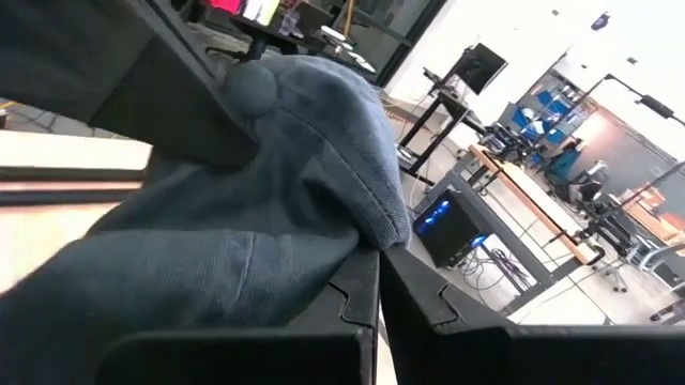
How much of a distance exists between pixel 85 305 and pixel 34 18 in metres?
0.066

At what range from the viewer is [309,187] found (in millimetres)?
102

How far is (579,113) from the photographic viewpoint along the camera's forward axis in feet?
12.648

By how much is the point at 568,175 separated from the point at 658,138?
952mm

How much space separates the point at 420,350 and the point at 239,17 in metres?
2.431

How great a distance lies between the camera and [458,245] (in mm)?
2783

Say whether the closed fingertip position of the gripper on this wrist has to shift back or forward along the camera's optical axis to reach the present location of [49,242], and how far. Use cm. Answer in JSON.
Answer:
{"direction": "forward", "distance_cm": 43.6}

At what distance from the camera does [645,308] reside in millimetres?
4485

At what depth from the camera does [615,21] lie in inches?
157.77

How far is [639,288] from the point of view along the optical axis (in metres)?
4.415

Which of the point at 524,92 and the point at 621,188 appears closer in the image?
the point at 621,188

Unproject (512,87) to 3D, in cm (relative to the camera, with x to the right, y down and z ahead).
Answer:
(217.3, -141.6, 459.1)

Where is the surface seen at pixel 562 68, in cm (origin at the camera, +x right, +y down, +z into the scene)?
(269.6, -157.3, 433.7)

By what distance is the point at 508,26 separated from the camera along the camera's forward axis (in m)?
4.615

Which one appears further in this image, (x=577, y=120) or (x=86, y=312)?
(x=577, y=120)

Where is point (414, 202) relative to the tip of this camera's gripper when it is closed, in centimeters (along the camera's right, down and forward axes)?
(64.3, 7.3, 334.1)

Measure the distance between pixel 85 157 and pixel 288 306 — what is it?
79.6cm

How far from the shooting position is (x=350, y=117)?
0.329ft

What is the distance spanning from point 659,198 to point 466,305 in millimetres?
4823

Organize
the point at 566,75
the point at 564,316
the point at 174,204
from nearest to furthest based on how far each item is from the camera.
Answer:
the point at 174,204 < the point at 564,316 < the point at 566,75

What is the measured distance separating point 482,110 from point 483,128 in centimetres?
73.5

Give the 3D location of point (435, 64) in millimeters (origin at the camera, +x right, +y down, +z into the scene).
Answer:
(1304, -1951, 5235)

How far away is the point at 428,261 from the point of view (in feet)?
9.426

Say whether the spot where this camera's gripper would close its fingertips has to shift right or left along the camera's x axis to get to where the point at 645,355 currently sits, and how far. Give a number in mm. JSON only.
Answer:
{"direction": "right", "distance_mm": 21}

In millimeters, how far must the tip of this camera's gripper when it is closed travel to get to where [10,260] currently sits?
643

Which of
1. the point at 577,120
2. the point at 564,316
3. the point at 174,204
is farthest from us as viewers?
the point at 577,120

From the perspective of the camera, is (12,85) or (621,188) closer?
(12,85)
